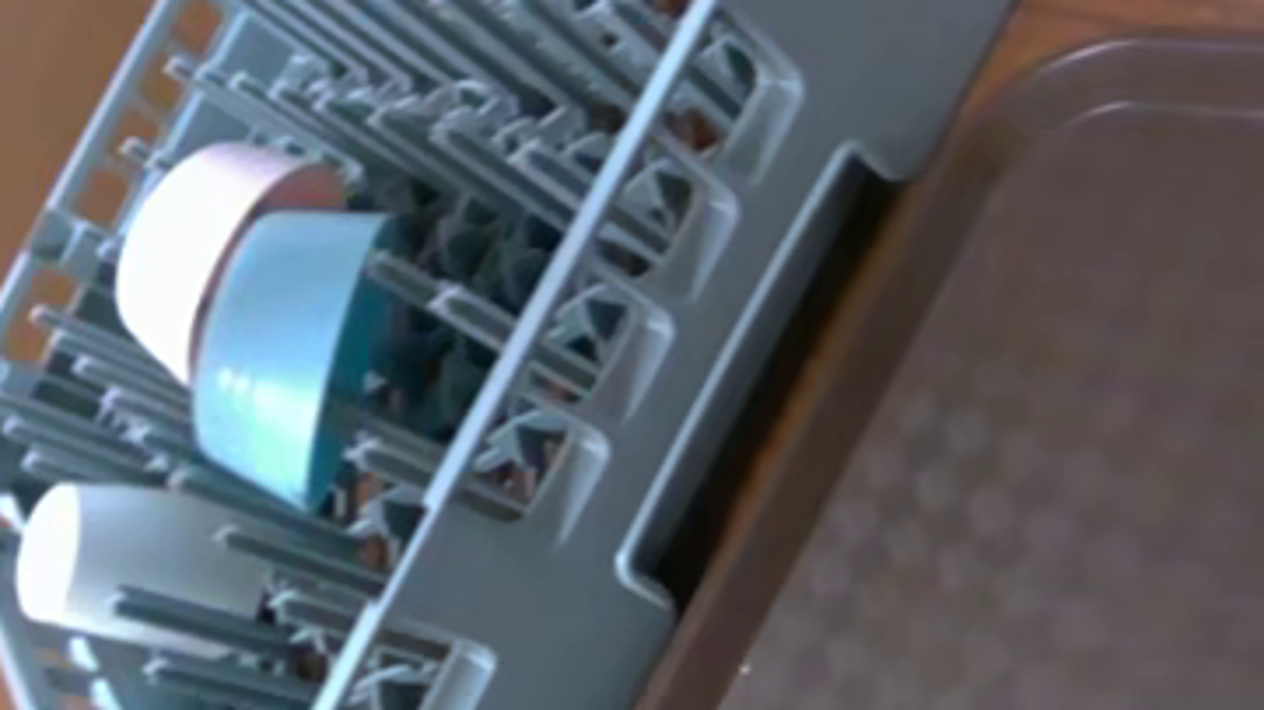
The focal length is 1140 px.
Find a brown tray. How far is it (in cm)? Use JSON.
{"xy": [1258, 417], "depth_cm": 26.4}
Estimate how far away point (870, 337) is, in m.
0.34
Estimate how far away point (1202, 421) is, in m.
0.27
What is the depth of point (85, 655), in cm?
48.7
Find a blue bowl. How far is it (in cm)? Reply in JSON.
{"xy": [292, 327], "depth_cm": 38.6}
